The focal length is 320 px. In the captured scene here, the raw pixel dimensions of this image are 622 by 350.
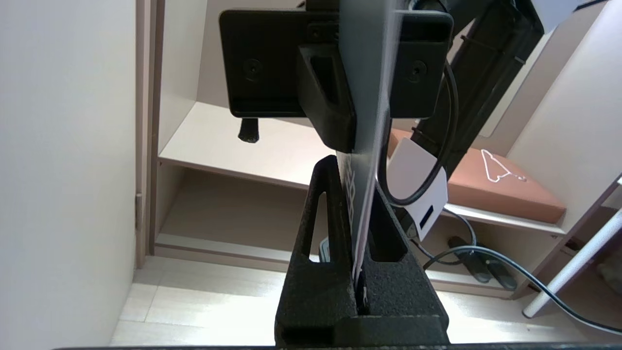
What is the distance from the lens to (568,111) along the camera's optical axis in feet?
4.134

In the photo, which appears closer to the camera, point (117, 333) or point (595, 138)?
point (117, 333)

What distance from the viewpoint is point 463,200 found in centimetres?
114.3

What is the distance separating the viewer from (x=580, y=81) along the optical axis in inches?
48.69

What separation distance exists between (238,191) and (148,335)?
638 mm

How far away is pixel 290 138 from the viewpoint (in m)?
1.204

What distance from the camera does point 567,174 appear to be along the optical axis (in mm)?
1227

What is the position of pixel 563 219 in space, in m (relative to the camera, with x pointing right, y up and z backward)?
(0.973, -0.155, -1.214)

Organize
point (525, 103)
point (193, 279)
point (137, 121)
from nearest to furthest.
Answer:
point (137, 121) < point (193, 279) < point (525, 103)

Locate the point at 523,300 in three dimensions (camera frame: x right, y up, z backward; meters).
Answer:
(0.932, -0.534, -1.386)

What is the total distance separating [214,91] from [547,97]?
1.400 m

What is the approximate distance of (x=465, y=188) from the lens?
3.663ft

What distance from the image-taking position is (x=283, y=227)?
1264 millimetres

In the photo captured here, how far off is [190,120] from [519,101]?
1.359 meters

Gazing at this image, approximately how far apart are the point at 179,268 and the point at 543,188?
1.435 metres

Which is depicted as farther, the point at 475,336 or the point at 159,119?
the point at 475,336

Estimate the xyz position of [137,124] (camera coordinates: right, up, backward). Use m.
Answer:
(-0.419, 0.132, -0.757)

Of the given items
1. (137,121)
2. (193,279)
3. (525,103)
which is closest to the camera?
(137,121)

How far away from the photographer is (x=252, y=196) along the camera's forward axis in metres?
1.352

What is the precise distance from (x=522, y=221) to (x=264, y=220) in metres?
0.989

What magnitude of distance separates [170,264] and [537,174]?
4.883ft

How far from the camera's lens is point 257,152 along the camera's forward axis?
1054 mm

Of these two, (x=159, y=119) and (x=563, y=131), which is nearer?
(x=159, y=119)
